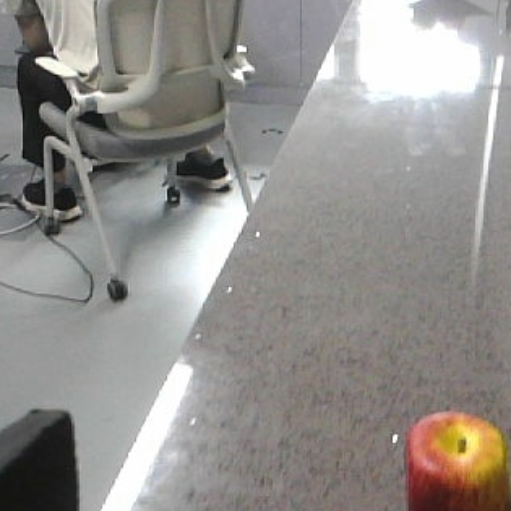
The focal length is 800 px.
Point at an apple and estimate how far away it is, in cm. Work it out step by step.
Position in the image: (456, 450)
Edge pixels: (407, 480), (508, 480)
Apparent size = 508 − 407 = 101 px
True size ≈ 5.9 cm
Depth = focal length × true size / apparent size = 800 × 5.9 / 101 = 46.7 cm
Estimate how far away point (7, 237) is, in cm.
265.8
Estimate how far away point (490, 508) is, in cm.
47.2
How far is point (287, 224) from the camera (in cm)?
89.8
